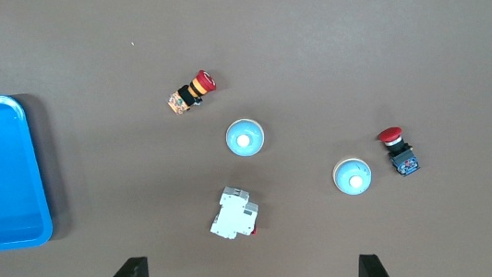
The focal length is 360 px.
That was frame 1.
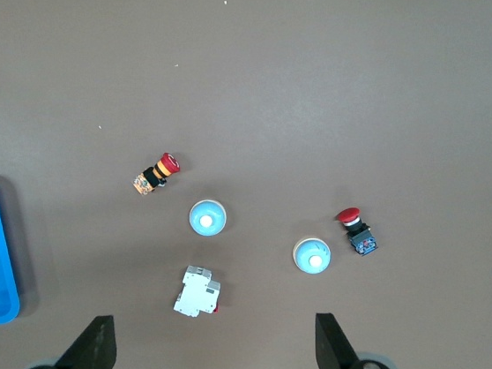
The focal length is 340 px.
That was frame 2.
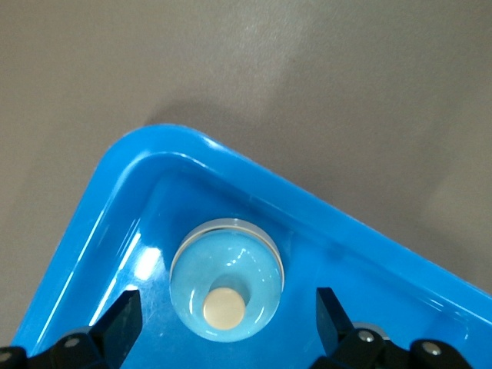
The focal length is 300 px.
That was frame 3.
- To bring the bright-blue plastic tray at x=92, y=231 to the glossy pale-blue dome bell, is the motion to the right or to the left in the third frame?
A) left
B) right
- B)
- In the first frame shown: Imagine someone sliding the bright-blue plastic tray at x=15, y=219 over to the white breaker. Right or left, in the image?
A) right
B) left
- A)
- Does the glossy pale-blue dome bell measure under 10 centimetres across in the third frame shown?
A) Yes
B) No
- A)
